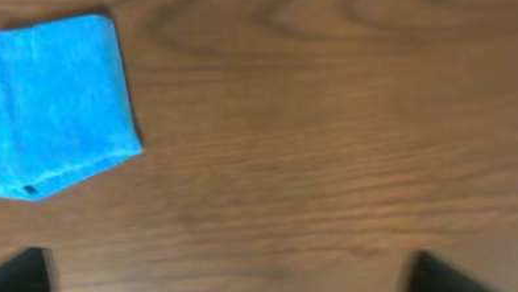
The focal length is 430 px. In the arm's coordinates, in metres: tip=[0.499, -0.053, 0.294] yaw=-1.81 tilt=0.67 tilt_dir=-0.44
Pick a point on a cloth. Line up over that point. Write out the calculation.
Cloth: pixel (16, 110)
Spot straight below the gripper: (170, 218)
Offset right in the picture ≈ -0.129 m
Offset up in the picture ≈ 0.087 m
Picture right, in the arm's axes = (cos(yaw), sin(yaw)) = (cos(-1.81), sin(-1.81)) = (-0.237, -0.972)
Picture up, in the arm's axes = (-sin(yaw), cos(yaw)) = (0.972, -0.237)
Move = offset right · picture right + offset up · picture up = -0.129 · (-0.237, -0.972) + 0.087 · (0.972, -0.237) = (0.115, 0.105) m
Target = tip + move = (0.499, -0.053) + (0.115, 0.105) = (0.614, 0.052) m
Distance to move = √(0.115² + 0.105²) = 0.156 m
Lined up to begin with (within 0.02 m)? 0.156 ≥ 0.02, so no
